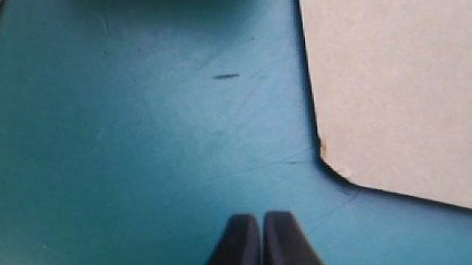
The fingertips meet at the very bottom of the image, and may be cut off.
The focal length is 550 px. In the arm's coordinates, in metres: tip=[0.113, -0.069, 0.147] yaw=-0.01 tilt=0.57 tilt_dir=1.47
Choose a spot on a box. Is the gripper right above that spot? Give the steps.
Box: pixel (460, 37)
Where the gripper would land: (249, 241)
Error right in the image ≈ 0.085 m
Error up in the image ≈ 0.077 m
Image right, in the arm's axes = (cos(yaw), sin(yaw)) = (cos(-0.01), sin(-0.01)) = (1.000, -0.010)
Image up, in the arm's axes = (-sin(yaw), cos(yaw)) = (0.010, 1.000)
Move = error right × image right + error up × image up = 0.085 × (1.000, -0.010) + 0.077 × (0.010, 1.000) = (0.086, 0.076) m
Goal = tip + move = (0.113, -0.069) + (0.086, 0.076) = (0.199, 0.007) m
Distance to move = √(0.086² + 0.076²) = 0.115 m
Lined up (within 0.02 m)? 0.115 ≥ 0.02, so no
